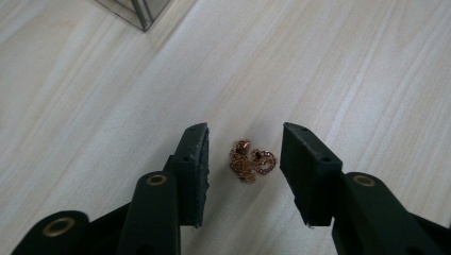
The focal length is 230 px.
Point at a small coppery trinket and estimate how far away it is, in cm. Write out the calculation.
Position in the image: (245, 167)
Opposite edges: (235, 145), (264, 175)
Span in pixels = √((264 - 235)² + (175 - 145)²) = 42 px
Actual span ≈ 2.2 cm
Distance from the camera = focal length × actual span / span in pixels = 230 × 2.2 / 42 = 12.0 cm
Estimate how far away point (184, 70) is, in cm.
12.9
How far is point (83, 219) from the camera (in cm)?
5.6
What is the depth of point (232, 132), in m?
0.125
